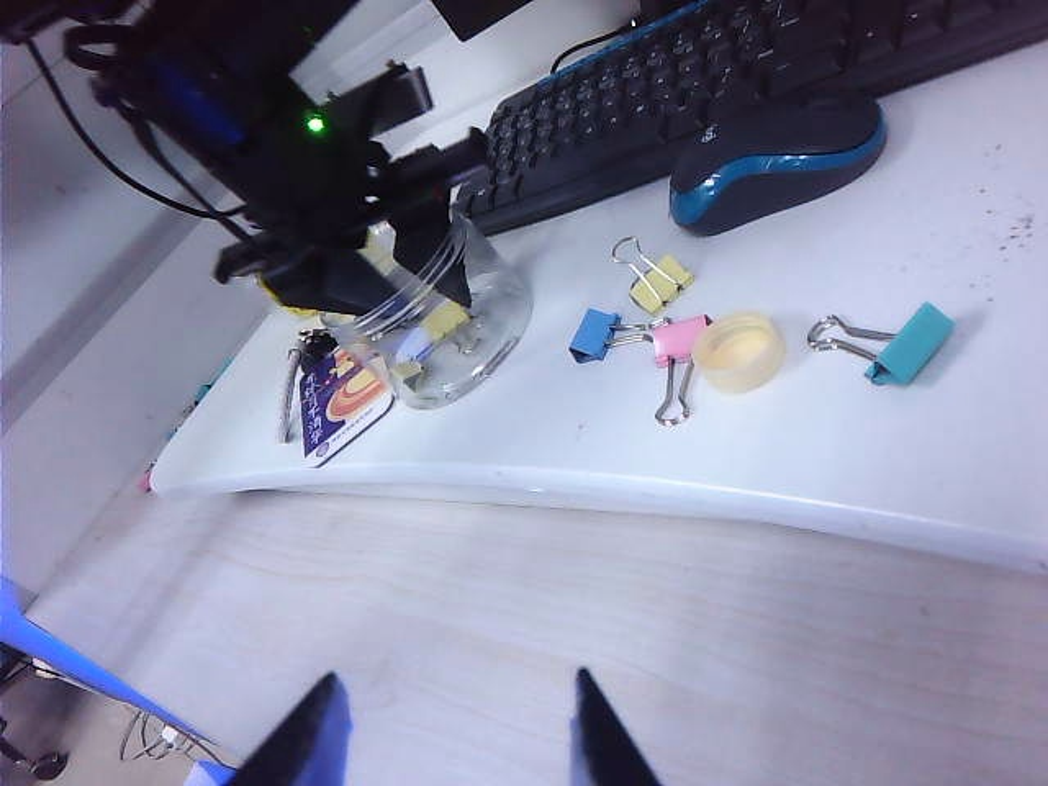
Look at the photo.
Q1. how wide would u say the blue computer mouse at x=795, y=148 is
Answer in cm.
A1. 4.7 centimeters

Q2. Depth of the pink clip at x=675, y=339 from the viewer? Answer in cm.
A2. 31.0 centimeters

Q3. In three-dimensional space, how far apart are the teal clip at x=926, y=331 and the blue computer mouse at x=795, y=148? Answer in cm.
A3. 11.7 centimeters

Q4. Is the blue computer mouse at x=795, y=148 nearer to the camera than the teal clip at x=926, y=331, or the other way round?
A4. the teal clip

